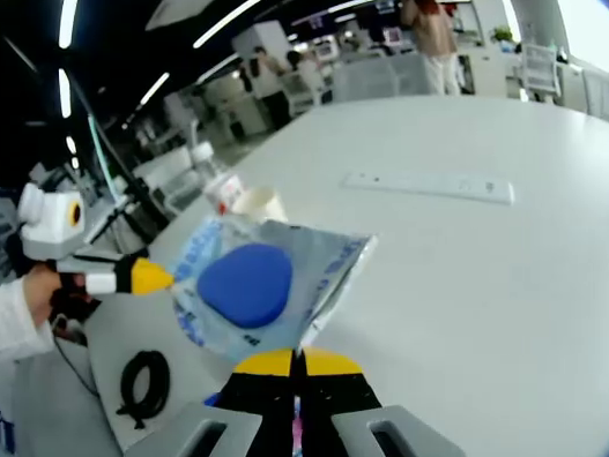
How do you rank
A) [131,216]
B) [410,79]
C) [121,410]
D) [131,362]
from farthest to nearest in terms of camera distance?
[131,216] > [410,79] > [131,362] > [121,410]

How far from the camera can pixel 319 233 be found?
0.178 m

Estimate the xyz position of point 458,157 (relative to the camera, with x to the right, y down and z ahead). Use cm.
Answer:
(28.9, -13.5, 38.1)

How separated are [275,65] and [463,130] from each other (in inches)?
125.23

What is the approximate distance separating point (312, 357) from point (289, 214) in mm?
351

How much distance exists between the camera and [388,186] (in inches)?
15.40

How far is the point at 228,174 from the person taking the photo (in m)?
0.353

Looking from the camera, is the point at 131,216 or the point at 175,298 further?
the point at 131,216

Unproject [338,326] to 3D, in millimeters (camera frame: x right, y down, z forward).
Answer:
(36, 101, 240)

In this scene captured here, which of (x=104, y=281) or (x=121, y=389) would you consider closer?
(x=104, y=281)

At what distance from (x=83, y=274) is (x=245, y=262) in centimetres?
16.5

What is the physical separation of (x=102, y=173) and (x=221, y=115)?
4.563 meters

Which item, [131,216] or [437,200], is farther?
[131,216]

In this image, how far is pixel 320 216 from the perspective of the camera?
395 millimetres

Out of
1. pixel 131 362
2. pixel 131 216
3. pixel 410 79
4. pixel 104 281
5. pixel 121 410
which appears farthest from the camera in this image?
pixel 131 216

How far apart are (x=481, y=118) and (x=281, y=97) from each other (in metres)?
3.100

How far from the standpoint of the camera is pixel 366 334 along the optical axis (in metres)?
0.222

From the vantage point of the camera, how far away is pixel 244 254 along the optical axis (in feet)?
0.684

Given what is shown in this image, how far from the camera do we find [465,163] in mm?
363

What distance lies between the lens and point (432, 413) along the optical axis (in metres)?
0.138

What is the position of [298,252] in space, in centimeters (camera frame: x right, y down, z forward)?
(-0.4, 1.7, 18.1)

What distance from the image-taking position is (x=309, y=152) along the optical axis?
0.620 m

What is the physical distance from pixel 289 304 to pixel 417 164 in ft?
1.240
